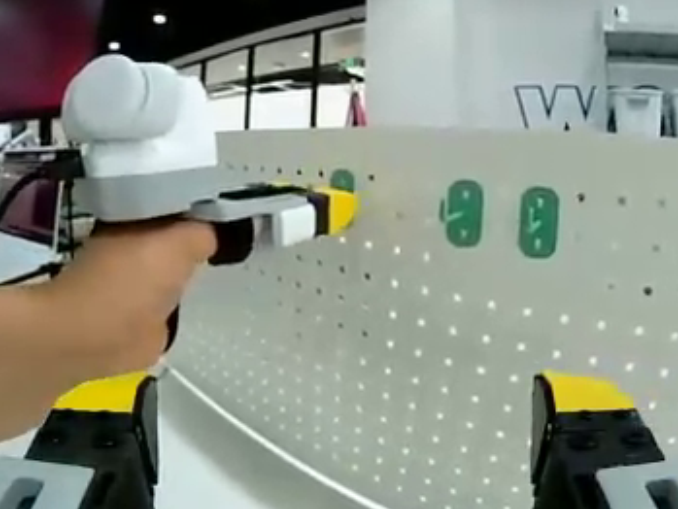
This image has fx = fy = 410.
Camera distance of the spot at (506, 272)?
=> 25.4 centimeters
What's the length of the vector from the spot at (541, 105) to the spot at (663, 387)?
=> 253.6 centimeters
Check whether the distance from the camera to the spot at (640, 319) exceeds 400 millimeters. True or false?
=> false
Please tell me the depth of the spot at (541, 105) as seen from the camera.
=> 225.6 centimeters
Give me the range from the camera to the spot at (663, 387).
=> 19.3 centimeters
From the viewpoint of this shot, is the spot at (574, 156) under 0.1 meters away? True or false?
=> false
